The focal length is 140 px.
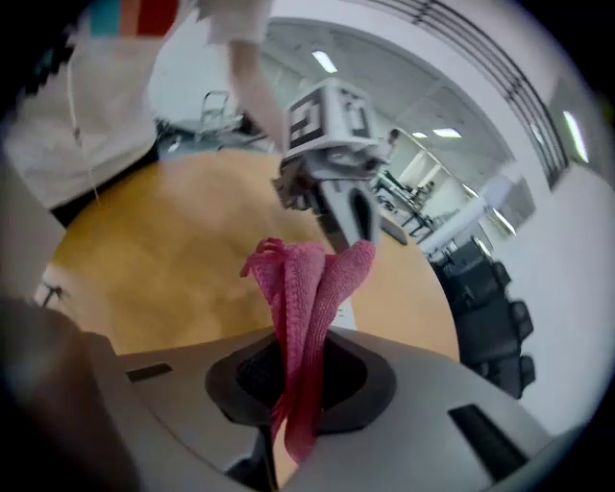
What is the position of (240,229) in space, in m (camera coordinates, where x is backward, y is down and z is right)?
(-0.217, -0.037, -0.099)

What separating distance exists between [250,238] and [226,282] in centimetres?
7.8

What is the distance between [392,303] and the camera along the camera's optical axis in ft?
0.832

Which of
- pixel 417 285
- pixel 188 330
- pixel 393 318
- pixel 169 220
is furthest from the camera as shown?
pixel 417 285

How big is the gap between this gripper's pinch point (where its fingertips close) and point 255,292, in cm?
8.2

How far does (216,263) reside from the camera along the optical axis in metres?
0.169

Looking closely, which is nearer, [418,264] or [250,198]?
[250,198]

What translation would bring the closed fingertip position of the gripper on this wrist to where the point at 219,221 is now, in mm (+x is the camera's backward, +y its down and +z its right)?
(-101, -102, -125)

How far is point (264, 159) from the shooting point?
0.410 metres

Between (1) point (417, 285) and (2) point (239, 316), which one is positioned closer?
(2) point (239, 316)

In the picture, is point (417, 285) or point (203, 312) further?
point (417, 285)

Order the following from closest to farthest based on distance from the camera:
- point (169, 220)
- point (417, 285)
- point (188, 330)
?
point (188, 330)
point (169, 220)
point (417, 285)

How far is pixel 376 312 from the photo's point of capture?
0.225 meters

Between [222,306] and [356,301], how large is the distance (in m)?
0.193

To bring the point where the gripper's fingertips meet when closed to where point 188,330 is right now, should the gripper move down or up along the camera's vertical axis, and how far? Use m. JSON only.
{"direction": "down", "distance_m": 0.026}

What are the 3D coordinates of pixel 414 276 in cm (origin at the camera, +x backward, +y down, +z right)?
(-35.0, 6.6, 31.3)

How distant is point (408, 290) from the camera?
0.986 feet

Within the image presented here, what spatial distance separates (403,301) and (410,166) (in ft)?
24.520

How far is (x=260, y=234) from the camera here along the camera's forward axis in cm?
22.7

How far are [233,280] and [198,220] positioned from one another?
11.5 centimetres

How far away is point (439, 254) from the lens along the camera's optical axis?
73.76 inches

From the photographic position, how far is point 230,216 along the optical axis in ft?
0.728

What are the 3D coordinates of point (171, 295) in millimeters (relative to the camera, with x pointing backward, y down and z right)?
(-124, 47, -145)

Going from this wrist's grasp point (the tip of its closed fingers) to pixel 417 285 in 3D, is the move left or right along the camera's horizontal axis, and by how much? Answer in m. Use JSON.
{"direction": "right", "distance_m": 0.315}

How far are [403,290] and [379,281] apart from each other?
0.082 metres

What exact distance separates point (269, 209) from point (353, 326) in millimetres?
249

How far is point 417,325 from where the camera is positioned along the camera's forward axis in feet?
0.820
